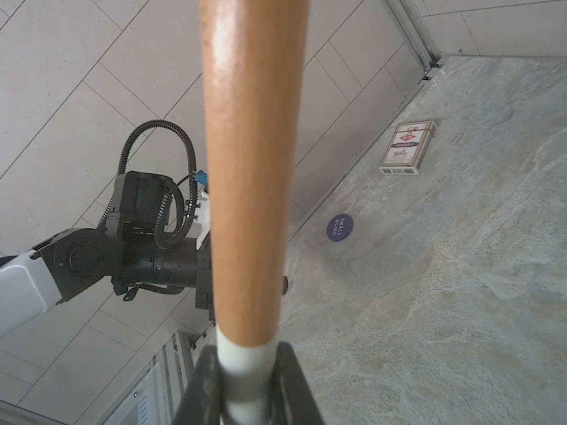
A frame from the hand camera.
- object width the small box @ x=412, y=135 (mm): 64
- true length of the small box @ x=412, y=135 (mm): 95
